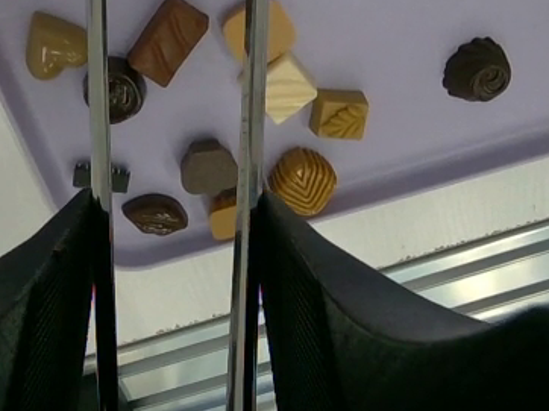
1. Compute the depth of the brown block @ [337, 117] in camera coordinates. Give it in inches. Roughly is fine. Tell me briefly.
The brown block @ [337, 117] is at a depth of 11 in.
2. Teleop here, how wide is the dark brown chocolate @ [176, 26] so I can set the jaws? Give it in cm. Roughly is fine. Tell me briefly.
The width of the dark brown chocolate @ [176, 26] is 2 cm.
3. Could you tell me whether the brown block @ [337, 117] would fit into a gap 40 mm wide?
Yes
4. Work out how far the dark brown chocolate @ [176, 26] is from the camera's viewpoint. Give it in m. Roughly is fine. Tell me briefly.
The dark brown chocolate @ [176, 26] is at a depth of 0.25 m.
